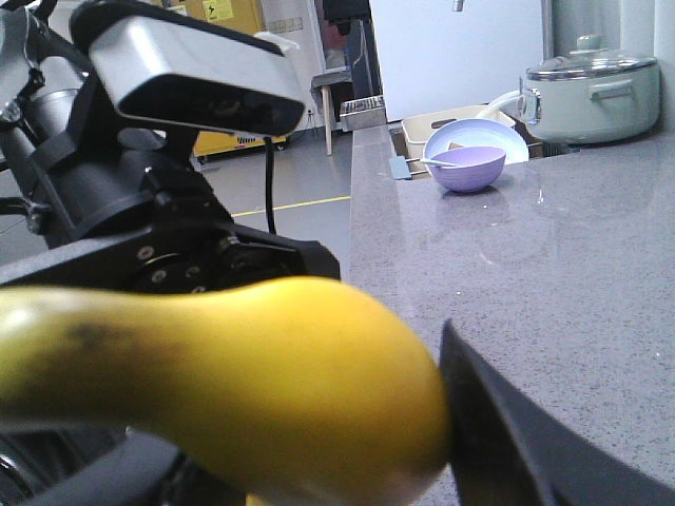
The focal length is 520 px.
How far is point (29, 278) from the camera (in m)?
0.152
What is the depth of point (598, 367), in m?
0.419
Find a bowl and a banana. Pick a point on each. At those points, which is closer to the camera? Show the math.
Bowl: at (479, 168), depth ≈ 82.9 cm
Banana: at (289, 384), depth ≈ 6.9 cm
Compare the depths: 6.9 < 82.9
Closer: banana
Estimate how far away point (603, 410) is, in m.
0.378
